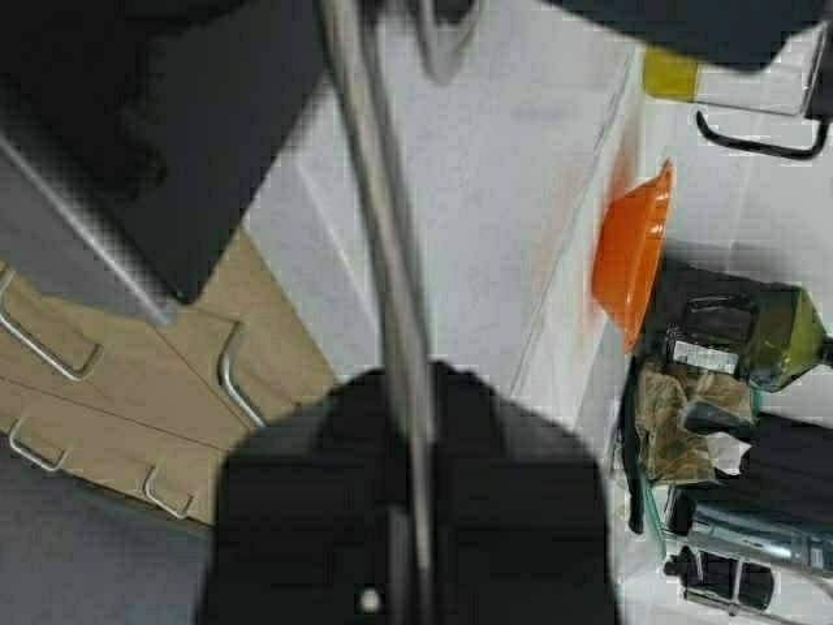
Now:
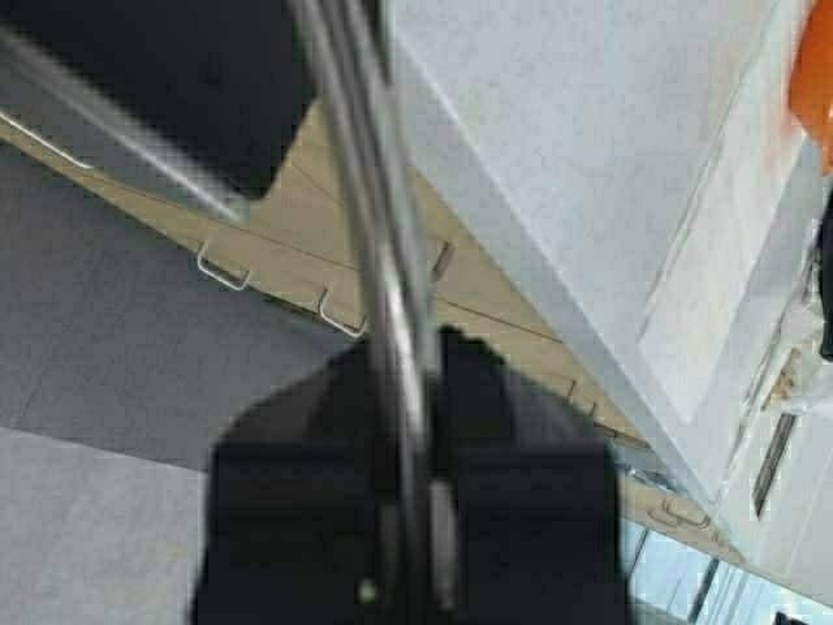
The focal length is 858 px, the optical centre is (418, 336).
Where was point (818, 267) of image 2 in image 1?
[620, 446]
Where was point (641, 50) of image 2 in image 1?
[481, 229]
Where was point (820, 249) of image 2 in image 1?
[622, 428]
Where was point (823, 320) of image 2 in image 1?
[628, 495]
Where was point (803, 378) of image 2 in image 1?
[616, 548]
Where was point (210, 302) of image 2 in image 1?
[15, 487]
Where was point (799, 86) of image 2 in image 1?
[601, 276]
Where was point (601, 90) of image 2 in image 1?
[452, 259]
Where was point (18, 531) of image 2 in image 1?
out of view
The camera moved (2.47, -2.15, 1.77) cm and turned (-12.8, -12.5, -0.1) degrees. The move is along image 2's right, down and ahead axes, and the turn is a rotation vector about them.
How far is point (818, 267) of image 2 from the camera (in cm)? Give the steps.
In image 1: (620, 446)
Lens distortion: small
With the camera's turn undone = (620, 446) rotated by (12.8, 12.5, 0.1) degrees = (831, 254)
Shift in x = 831 - 818 = 13 px
Pixels from centre = 831 - 418 = 413 px
Depth = (focal length × move right - pixels from centre × move ahead) / shift = (858 × 2.47 - 413 × 1.77) / 13 = (2119.26 - 731.01) / 13 = 1388.25 / 13 = 106.8 cm
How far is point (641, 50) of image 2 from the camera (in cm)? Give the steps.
In image 1: (481, 229)
Lens distortion: small
With the camera's turn undone = (481, 229) rotated by (12.8, 12.5, 0.1) degrees = (686, 16)
Shift in x = 686 - 641 = 45 px
Pixels from centre = 686 - 418 = 268 px
Depth = (focal length × move right - pixels from centre × move ahead) / shift = (858 × 2.47 - 268 × 1.77) / 45 = (2119.26 - 474.36) / 45 = 1644.9 / 45 = 36.6 cm
